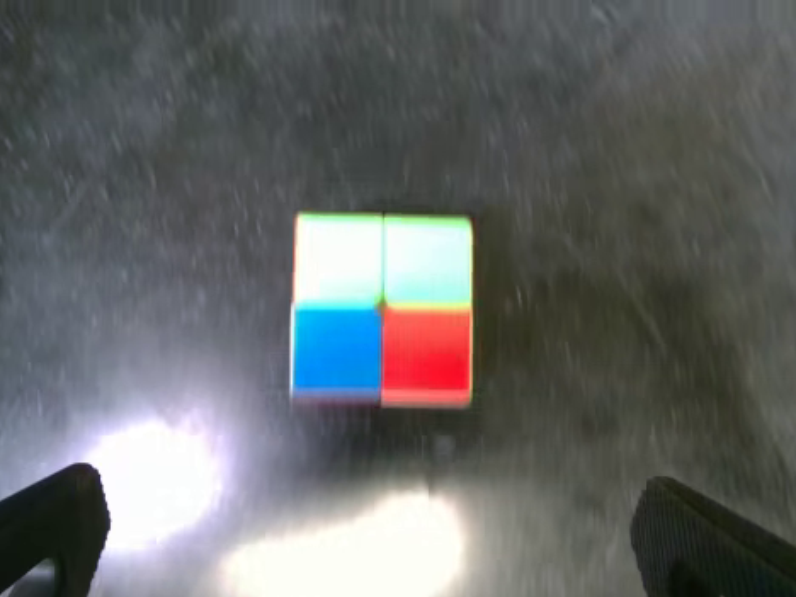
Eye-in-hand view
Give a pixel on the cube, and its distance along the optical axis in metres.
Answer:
383,307, 0.16 m
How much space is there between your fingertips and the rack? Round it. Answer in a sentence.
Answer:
I can't spot any rack.
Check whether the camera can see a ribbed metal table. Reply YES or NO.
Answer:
NO
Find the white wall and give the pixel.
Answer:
I can't find the white wall in this picture.
